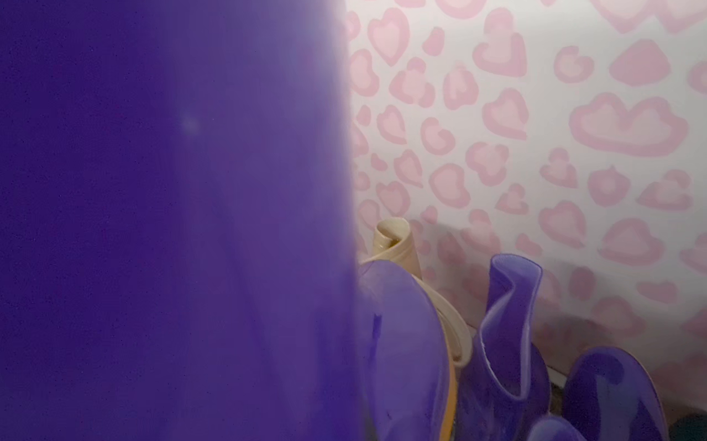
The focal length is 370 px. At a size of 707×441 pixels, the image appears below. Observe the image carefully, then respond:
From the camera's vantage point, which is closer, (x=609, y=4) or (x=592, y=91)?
(x=609, y=4)

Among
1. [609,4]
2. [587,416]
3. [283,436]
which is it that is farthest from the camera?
[587,416]

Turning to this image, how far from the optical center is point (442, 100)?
1.752 ft

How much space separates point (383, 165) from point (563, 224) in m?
0.285

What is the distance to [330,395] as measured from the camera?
0.266 metres

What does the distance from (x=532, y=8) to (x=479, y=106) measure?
0.407 ft

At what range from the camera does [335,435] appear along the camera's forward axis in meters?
0.250

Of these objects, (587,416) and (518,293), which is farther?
(587,416)

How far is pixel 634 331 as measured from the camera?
20.49 inches

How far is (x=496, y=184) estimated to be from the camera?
546mm

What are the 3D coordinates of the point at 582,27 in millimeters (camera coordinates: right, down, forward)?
(242, -194, 397)

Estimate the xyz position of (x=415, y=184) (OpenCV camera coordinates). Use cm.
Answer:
(10.3, -6.0, 63.8)

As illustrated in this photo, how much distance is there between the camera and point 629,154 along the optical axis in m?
0.428

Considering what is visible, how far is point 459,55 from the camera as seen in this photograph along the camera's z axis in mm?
489

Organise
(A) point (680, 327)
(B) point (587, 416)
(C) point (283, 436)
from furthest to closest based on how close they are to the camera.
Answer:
1. (A) point (680, 327)
2. (B) point (587, 416)
3. (C) point (283, 436)

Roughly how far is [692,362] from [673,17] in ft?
1.248

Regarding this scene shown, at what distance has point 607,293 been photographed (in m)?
0.519

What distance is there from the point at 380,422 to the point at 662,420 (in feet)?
1.304

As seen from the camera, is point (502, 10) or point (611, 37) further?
point (502, 10)

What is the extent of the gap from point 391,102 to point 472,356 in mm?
378

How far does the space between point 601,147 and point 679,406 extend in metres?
0.341

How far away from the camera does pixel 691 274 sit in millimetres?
448

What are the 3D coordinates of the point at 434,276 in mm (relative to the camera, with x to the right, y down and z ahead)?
(147, 92, 707)
